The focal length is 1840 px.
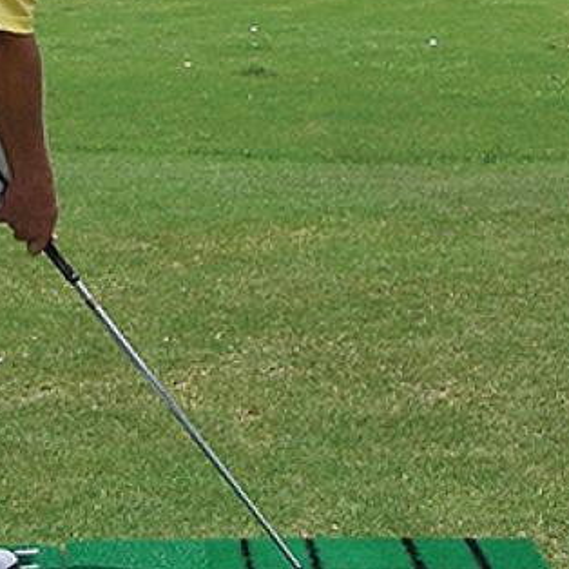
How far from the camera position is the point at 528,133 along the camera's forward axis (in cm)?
1057

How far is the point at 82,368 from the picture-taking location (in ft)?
19.3

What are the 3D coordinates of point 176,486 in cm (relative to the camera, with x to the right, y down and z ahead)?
(-29, 54, 495)

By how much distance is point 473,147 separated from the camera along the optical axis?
399 inches

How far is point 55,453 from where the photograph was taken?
5.16 metres

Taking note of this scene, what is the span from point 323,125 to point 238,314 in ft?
14.7

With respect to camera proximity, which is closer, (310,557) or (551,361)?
(310,557)

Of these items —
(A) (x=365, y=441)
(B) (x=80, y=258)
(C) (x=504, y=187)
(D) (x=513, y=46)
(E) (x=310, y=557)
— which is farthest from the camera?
(D) (x=513, y=46)

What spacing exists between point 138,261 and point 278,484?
7.93 ft

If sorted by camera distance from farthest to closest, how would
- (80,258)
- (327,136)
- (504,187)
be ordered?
(327,136), (504,187), (80,258)

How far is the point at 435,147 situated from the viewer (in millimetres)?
10150

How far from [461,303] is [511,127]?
426 centimetres

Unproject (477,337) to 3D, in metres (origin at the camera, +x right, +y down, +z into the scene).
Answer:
(0.65, 0.18, 6.23)

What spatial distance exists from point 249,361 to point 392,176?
11.2 feet

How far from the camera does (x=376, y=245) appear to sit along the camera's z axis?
7.49m

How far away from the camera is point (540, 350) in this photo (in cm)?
609

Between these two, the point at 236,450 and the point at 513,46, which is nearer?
the point at 236,450

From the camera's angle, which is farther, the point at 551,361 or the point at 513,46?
the point at 513,46

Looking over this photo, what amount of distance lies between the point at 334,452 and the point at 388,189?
3.68 metres

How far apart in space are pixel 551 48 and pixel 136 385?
29.4ft

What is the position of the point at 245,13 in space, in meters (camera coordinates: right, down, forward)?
(-0.35, -2.44, 16.41)

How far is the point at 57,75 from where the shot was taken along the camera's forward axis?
12988 mm

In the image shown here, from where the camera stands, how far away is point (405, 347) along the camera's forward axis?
614 cm
